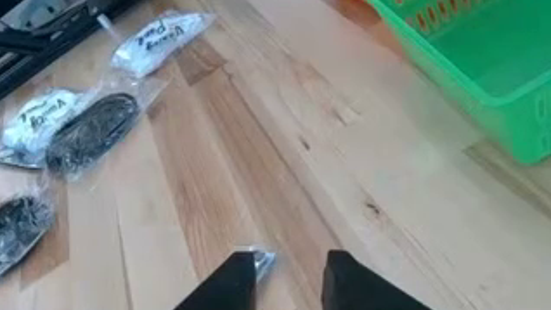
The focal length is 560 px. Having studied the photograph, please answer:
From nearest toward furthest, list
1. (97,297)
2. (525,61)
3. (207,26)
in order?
(525,61) → (97,297) → (207,26)

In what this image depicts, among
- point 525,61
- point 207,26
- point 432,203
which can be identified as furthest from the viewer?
point 207,26

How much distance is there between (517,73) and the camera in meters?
0.308

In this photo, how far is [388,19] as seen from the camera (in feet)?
0.996

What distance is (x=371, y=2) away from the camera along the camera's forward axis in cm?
31.6

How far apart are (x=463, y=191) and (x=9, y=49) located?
0.611 m

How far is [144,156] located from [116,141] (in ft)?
0.172

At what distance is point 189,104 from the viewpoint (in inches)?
17.97

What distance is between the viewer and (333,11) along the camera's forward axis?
1.480 ft

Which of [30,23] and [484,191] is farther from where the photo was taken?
[30,23]

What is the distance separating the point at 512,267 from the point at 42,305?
0.946 feet

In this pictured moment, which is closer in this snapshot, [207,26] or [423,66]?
[423,66]

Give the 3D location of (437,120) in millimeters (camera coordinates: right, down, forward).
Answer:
(88, -19, 315)

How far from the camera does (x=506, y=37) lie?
0.332 m

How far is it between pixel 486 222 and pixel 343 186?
0.081 m

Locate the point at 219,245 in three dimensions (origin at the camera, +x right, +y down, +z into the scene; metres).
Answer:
(-0.033, 0.053, 0.325)

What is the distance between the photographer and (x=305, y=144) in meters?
0.352

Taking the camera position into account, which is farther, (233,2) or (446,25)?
(233,2)

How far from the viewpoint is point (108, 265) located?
360mm

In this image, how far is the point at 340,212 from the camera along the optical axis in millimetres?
301

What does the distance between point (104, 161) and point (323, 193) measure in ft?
0.727

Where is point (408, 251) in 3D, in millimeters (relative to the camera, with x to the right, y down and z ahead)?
(61, 45, 264)

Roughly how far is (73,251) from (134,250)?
0.198 feet
